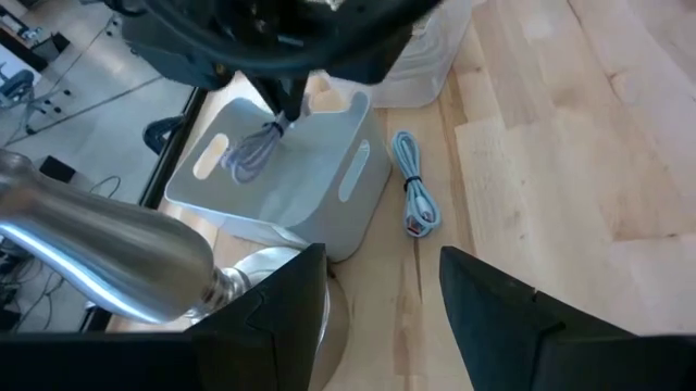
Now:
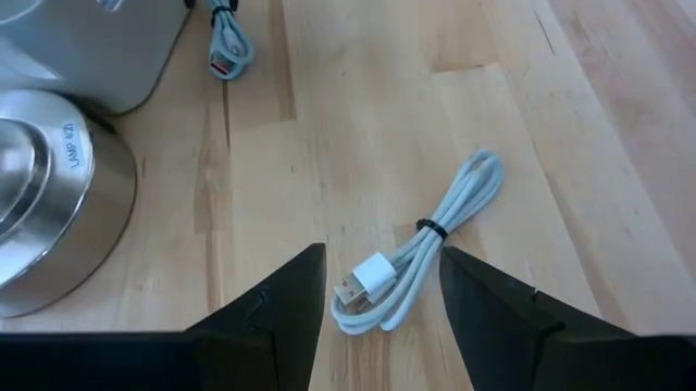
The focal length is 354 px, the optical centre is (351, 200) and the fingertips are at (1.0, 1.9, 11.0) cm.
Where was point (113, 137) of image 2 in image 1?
[334, 282]
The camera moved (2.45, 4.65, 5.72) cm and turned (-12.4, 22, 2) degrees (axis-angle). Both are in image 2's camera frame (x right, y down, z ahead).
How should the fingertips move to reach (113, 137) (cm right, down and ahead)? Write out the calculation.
Match in image 1: (334, 282)
Lens distortion: small
Corrected for the turn = (334, 282) rotated by (12.4, -22, -2) degrees = (192, 210)
Parallax in x = 192 − 113 = 79 px
Pixels from centre = 192 − 351 = -159 px
Depth = (focal length × move right − pixels from centre × move ahead) / parallax = (354 × 2.45 − (-159) × 5.72) / 79 = (867.3 − (-909.48)) / 79 = 1776.78 / 79 = 22.5 cm
Right of the camera ≈ -15.3 cm
Down from the camera ≈ -4.0 cm
Offset = (right, down, depth) − fingertips = (-15.3, -4.0, 22.5) − (1.0, 1.9, 11.0) = (-16.3, -5.9, 11.5) cm
If I closed now, would that point be between the fingertips? no
